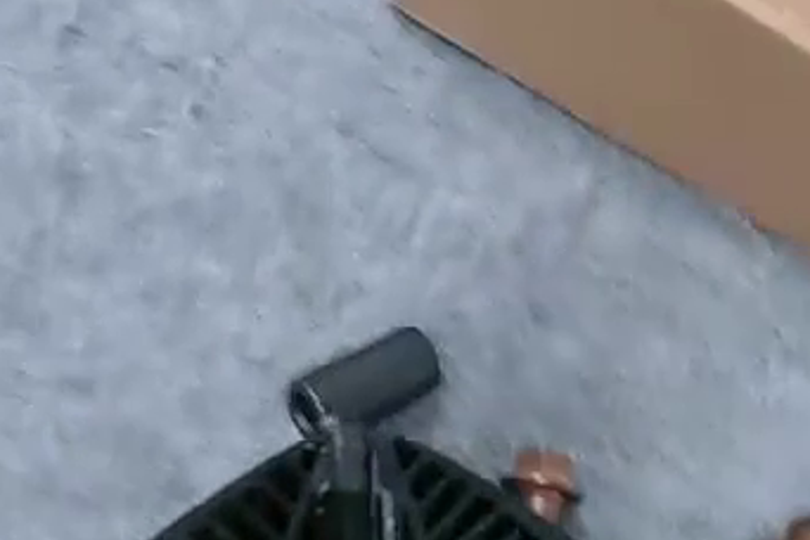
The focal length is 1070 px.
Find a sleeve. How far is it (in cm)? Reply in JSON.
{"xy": [365, 377], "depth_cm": 24.8}
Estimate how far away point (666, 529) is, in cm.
27.0
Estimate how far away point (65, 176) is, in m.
0.267
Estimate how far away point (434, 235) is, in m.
0.290
